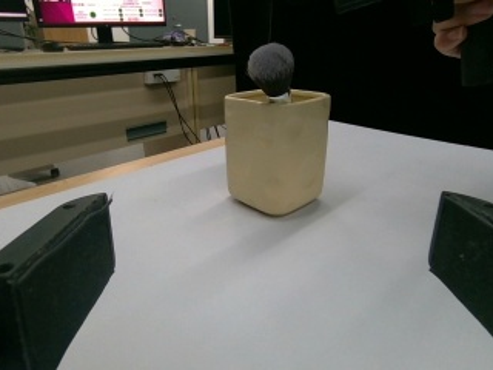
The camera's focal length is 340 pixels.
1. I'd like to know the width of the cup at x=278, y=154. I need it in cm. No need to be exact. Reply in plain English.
roughly 10 cm
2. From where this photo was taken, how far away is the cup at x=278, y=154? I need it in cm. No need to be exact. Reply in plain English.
29 cm or so.
